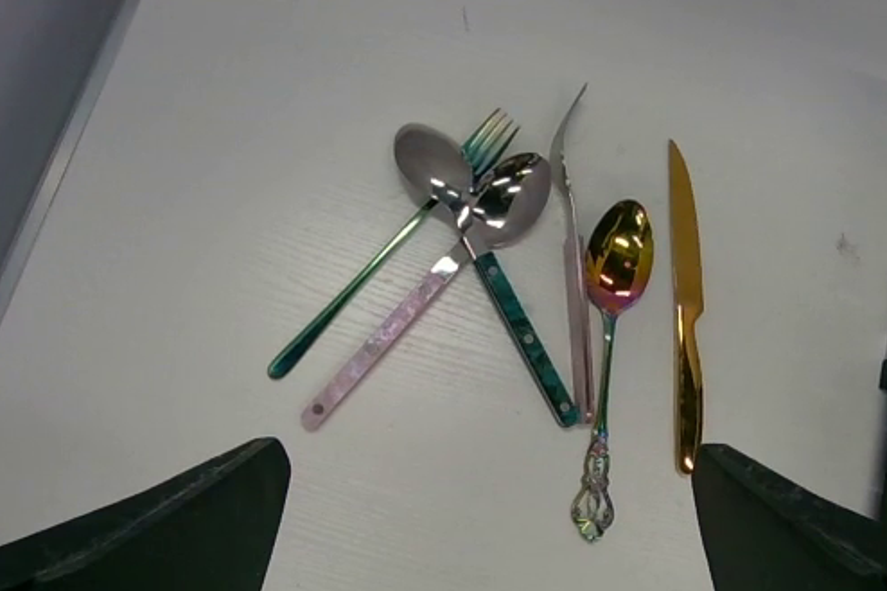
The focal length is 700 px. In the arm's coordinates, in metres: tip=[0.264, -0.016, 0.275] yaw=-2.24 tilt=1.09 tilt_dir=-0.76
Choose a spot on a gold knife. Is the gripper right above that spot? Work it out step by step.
Gold knife: at (685, 216)
Going straight down, the gripper lands at: (429, 492)
Gap right in the picture: about 0.159 m
Gap up in the picture: about 0.177 m
Picture right, in the arm's axes = (cos(yaw), sin(yaw)) = (cos(-2.24), sin(-2.24)) = (-0.620, -0.784)
Picture up, in the arm's axes = (-sin(yaw), cos(yaw)) = (0.784, -0.620)
Move = gap right * picture right + gap up * picture up = 0.159 * (-0.620, -0.784) + 0.177 * (0.784, -0.620) = (0.040, -0.234) m
Goal = tip + move = (0.264, -0.016) + (0.040, -0.234) = (0.304, -0.250) m
Length of the move = sqrt(0.040^2 + (-0.234)^2) = 0.237 m
Lined up (within 0.02 m)? 0.237 >= 0.02, so no
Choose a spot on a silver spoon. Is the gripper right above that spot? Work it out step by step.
Silver spoon: at (505, 216)
Going straight down, the gripper lands at: (429, 492)
Gap right in the picture: about 0.040 m
Gap up in the picture: about 0.163 m
Picture right, in the arm's axes = (cos(yaw), sin(yaw)) = (cos(-2.24), sin(-2.24)) = (-0.620, -0.784)
Picture up, in the arm's axes = (-sin(yaw), cos(yaw)) = (0.784, -0.620)
Move = gap right * picture right + gap up * picture up = 0.040 * (-0.620, -0.784) + 0.163 * (0.784, -0.620) = (0.103, -0.132) m
Goal = tip + move = (0.264, -0.016) + (0.103, -0.132) = (0.367, -0.148) m
Length of the move = sqrt(0.103^2 + (-0.132)^2) = 0.167 m
Lined up (within 0.02 m)? 0.167 >= 0.02, so no
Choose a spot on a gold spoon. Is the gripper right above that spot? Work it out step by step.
Gold spoon: at (620, 252)
Going straight down, the gripper lands at: (429, 492)
Gap right in the picture: about 0.108 m
Gap up in the picture: about 0.140 m
Picture right, in the arm's axes = (cos(yaw), sin(yaw)) = (cos(-2.24), sin(-2.24)) = (-0.620, -0.784)
Picture up, in the arm's axes = (-sin(yaw), cos(yaw)) = (0.784, -0.620)
Move = gap right * picture right + gap up * picture up = 0.108 * (-0.620, -0.784) + 0.140 * (0.784, -0.620) = (0.043, -0.171) m
Goal = tip + move = (0.264, -0.016) + (0.043, -0.171) = (0.307, -0.187) m
Length of the move = sqrt(0.043^2 + (-0.171)^2) = 0.176 m
Lined up (within 0.02 m)? 0.176 >= 0.02, so no
